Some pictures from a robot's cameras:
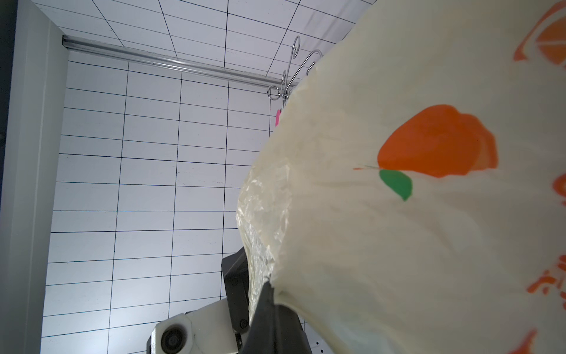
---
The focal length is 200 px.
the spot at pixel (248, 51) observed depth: 25 inches
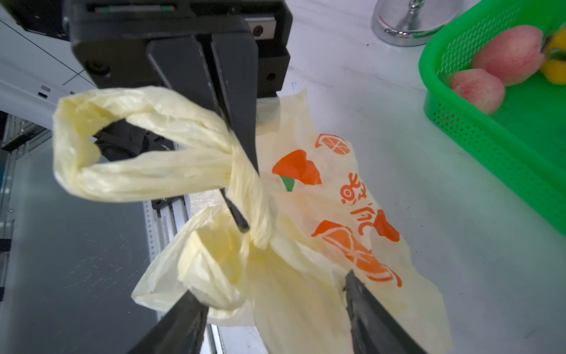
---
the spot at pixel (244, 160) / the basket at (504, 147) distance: 12 inches
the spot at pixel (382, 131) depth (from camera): 14 inches
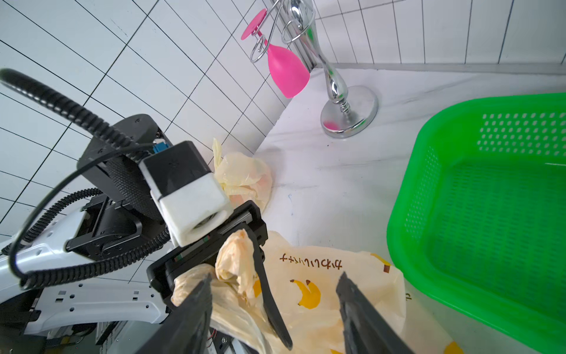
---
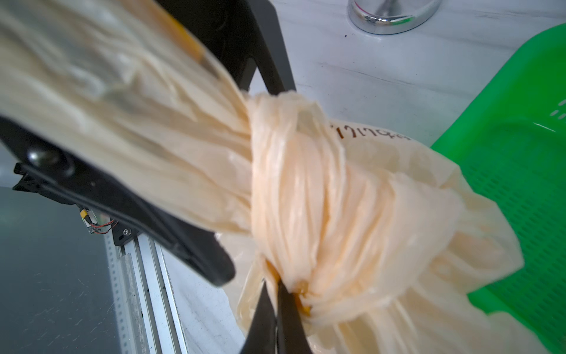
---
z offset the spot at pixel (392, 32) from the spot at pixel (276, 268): 10 inches
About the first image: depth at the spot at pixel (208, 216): 28 inches
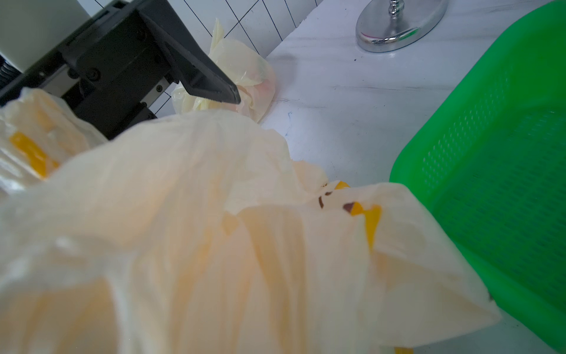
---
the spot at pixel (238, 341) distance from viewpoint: 3 inches
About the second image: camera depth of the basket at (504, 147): 8 inches
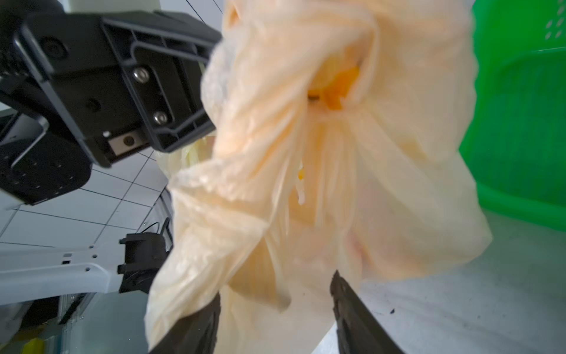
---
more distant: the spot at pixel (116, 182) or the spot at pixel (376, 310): The spot at pixel (116, 182)
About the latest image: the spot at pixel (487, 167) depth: 9 inches
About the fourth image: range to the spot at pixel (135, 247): 14 inches
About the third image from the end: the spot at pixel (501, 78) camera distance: 7 inches
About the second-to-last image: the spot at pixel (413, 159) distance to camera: 8 inches
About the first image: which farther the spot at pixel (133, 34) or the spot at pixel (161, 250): The spot at pixel (161, 250)
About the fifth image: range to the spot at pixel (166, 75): 7 inches
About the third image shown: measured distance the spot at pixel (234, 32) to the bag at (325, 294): 26 inches
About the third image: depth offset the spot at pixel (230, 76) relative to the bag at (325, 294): 16 inches
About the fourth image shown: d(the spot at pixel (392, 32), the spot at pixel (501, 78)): 8 inches
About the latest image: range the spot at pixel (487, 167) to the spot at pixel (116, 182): 30 inches
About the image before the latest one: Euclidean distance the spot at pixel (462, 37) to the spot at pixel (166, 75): 17 inches
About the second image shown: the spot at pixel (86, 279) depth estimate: 16 inches
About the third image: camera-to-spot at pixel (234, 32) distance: 23 inches
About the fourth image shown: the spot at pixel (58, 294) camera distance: 14 inches
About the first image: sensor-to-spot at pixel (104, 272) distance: 24 inches
